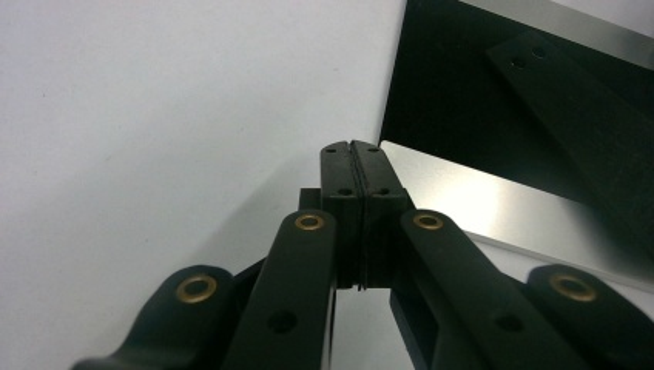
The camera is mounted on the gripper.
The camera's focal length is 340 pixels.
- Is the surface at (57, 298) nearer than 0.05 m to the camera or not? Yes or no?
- No.
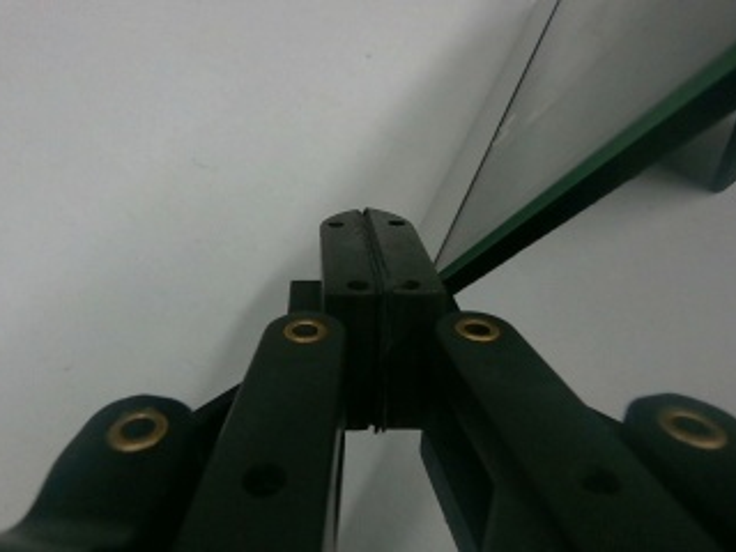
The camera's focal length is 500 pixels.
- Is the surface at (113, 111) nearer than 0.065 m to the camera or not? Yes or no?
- No.
